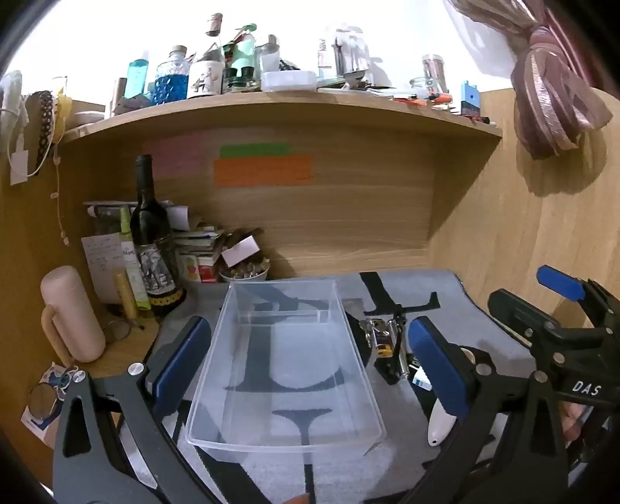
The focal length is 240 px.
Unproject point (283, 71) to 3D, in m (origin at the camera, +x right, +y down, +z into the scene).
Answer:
(-0.030, -0.203, 0.213)

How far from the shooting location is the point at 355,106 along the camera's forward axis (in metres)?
0.26

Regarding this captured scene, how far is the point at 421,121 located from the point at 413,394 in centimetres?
40.2

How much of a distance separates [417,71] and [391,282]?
1.790 ft

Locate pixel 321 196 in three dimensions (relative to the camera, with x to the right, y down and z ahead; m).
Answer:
(0.025, -0.121, 0.519)

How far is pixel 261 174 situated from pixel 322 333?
0.34 metres

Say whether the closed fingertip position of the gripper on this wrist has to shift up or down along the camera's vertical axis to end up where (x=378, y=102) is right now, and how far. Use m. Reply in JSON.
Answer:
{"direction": "up", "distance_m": 0.229}

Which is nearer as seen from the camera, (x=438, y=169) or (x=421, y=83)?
(x=421, y=83)

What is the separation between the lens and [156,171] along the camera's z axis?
437 millimetres

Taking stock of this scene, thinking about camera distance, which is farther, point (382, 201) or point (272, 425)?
point (382, 201)

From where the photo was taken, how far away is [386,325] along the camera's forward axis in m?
0.36

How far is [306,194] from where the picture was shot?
1.682 feet

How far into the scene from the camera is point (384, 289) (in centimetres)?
48.5

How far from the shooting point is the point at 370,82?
405 mm

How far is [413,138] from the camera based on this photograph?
48.7cm

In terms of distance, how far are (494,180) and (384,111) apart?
258mm

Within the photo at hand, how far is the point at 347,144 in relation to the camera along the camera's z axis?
1.579 feet

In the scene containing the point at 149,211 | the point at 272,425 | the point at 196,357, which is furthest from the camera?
the point at 149,211

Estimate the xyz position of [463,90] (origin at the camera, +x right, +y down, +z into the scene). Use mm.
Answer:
(297, -310, 309)

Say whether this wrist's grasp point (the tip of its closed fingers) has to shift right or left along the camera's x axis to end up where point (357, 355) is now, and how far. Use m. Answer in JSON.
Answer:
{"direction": "right", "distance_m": 0.050}

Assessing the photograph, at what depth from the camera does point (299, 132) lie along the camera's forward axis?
1.506 ft

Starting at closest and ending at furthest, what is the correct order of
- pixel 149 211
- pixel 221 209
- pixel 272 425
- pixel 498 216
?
pixel 272 425, pixel 149 211, pixel 498 216, pixel 221 209

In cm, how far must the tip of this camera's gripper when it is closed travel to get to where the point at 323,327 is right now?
26.5

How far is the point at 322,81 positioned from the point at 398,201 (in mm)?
363

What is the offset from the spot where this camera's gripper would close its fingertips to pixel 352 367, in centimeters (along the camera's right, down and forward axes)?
(4.8, 9.4, 10.8)

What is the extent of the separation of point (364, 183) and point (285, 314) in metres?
0.34

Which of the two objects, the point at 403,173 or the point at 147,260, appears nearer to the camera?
the point at 147,260
